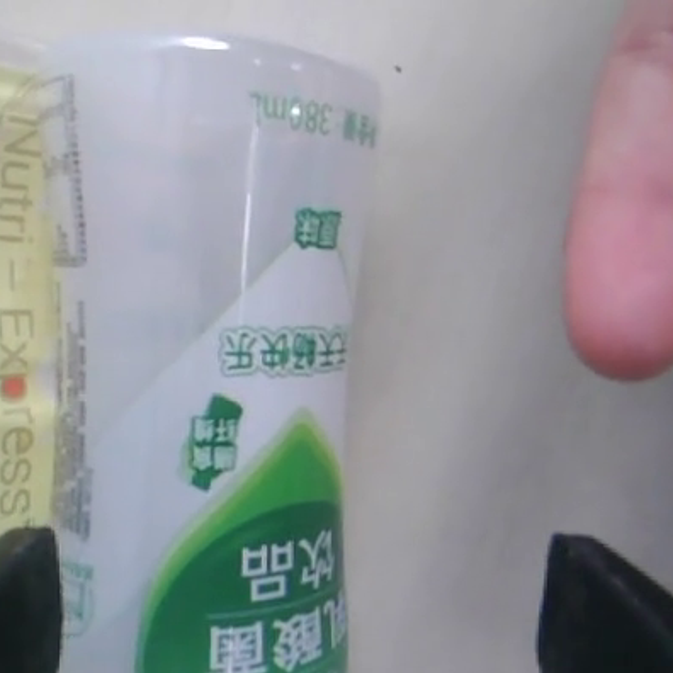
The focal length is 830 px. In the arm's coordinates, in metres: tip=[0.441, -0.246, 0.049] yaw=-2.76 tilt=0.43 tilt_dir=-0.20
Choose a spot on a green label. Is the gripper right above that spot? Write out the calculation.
Green label: at (242, 646)
Where the gripper would land: (423, 474)
Error right in the image ≈ -0.020 m
Error up in the image ≈ -0.019 m
Image right, in the arm's axes = (cos(yaw), sin(yaw)) = (cos(-2.76), sin(-2.76)) = (-0.928, -0.372)
Image up, in the arm's axes = (-sin(yaw), cos(yaw)) = (0.372, -0.928)
Move = error right × image right + error up × image up = -0.020 × (-0.928, -0.372) + (-0.019) × (0.372, -0.928) = (0.011, 0.025) m
Target = tip + move = (0.441, -0.246) + (0.011, 0.025) = (0.452, -0.221) m
Length of the move = √(0.011² + 0.025²) = 0.027 m
Lined up (within 0.02 m)? 0.027 ≥ 0.02, so no
